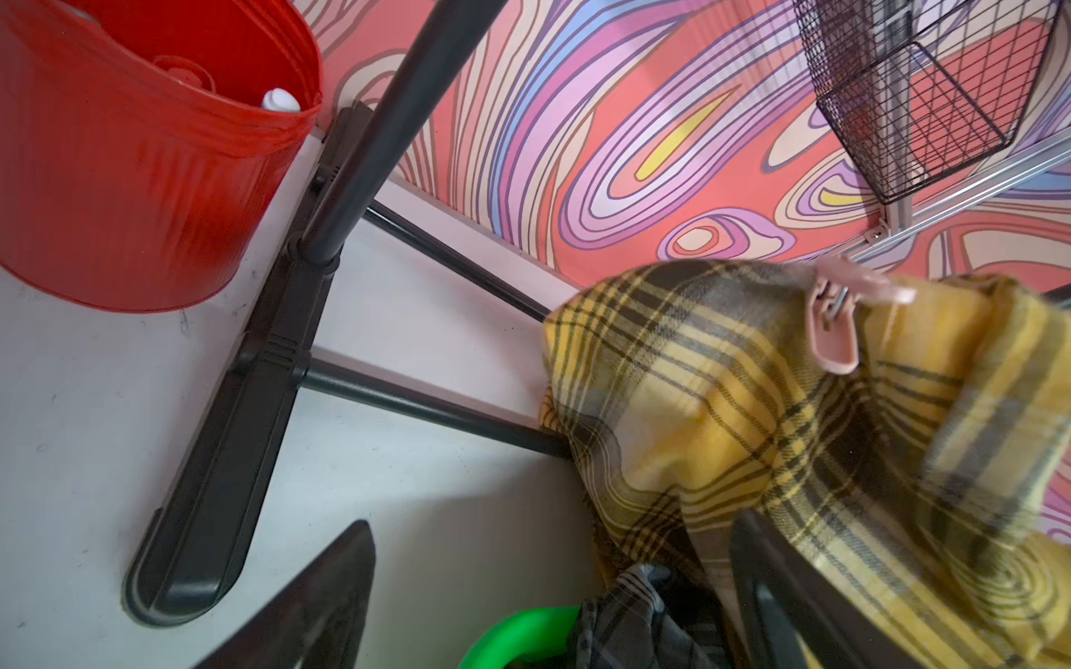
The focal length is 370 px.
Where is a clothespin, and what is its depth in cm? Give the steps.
Location: (831, 326)
Opposite edges: (826, 369), (869, 270)
Size in the image = √((869 - 826)² + (369 - 270)²) = 108 px
True size ≈ 4.8 cm
Depth = focal length × true size / size in the image = 370 × 4.8 / 108 = 16.4 cm
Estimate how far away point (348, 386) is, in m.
0.246
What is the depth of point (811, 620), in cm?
6.7
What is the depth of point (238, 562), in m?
0.173
